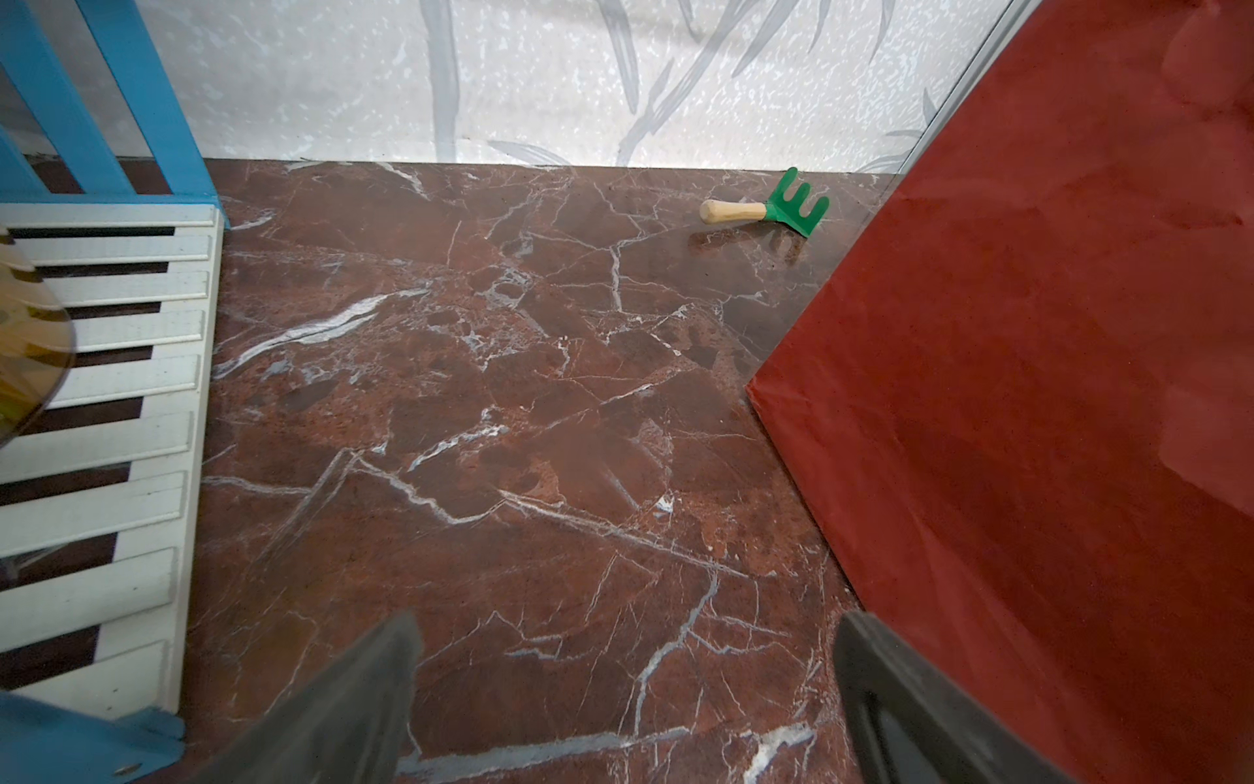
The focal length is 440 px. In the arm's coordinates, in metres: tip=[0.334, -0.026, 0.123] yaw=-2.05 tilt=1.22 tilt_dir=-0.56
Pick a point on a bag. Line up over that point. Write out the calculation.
Bag: pixel (1017, 406)
Going straight down, the gripper lands at: (560, 724)
Error right in the image ≈ 0.158 m
Error up in the image ≈ 0.086 m
Image right, in the arm's axes = (cos(yaw), sin(yaw)) = (cos(-2.05), sin(-2.05)) = (-0.461, -0.887)
Image up, in the arm's axes = (-sin(yaw), cos(yaw)) = (0.887, -0.461)
Move = error right * image right + error up * image up = 0.158 * (-0.461, -0.887) + 0.086 * (0.887, -0.461) = (0.003, -0.180) m
New position = tip + move = (0.334, -0.026) + (0.003, -0.180) = (0.337, -0.206) m
Distance to move = sqrt(0.003^2 + (-0.180)^2) = 0.180 m
Lined up before the move (within 0.02 m)? 0.180 >= 0.02, so no
